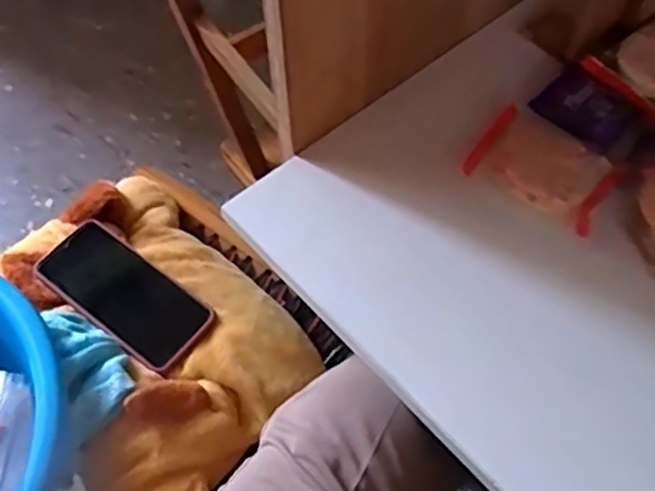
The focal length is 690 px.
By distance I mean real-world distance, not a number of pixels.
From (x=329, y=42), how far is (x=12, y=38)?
104.2 centimetres

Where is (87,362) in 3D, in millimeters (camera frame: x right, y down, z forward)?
(-193, 94, 537)

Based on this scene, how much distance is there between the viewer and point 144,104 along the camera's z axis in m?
1.227

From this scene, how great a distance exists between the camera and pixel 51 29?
4.451 ft

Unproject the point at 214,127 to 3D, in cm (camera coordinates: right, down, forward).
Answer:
(-19.6, -20.4, 117.9)

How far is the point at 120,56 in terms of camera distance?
4.353 ft

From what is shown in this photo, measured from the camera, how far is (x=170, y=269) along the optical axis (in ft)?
2.063

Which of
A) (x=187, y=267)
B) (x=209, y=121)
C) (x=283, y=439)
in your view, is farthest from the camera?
(x=209, y=121)

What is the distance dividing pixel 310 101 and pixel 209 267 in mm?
180

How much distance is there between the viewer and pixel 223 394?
0.573 meters

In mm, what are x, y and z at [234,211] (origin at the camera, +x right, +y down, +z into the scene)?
(-78, -29, 576)

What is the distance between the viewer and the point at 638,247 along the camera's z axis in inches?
22.13

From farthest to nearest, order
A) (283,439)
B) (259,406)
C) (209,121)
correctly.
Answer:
(209,121) → (259,406) → (283,439)

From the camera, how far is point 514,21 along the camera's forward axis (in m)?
0.719

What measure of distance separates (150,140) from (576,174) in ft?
2.649

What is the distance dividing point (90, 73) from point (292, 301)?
0.873m

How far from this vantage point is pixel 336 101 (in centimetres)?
60.6

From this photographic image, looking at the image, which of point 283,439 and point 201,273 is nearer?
point 283,439

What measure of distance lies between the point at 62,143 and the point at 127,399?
0.801m

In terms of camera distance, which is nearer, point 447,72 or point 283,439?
point 283,439

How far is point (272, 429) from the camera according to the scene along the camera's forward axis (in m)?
0.511

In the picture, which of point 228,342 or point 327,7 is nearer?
point 327,7

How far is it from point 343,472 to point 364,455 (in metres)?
0.019
